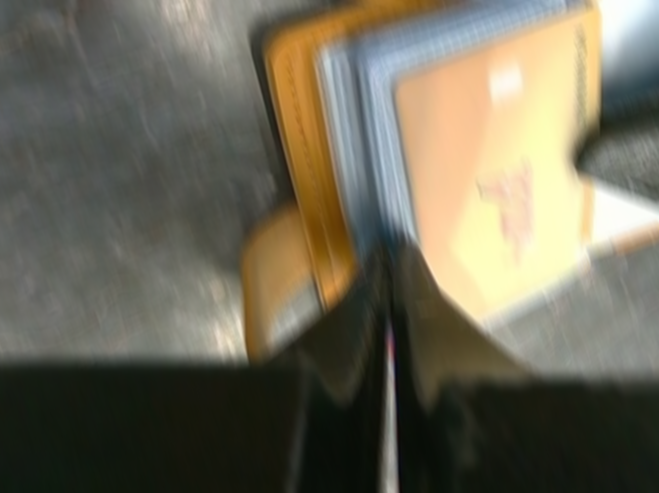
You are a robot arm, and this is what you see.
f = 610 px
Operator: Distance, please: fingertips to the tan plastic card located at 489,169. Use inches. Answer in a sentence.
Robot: The gap from the gripper tips to the tan plastic card located at 489,169 is around 1.3 inches.
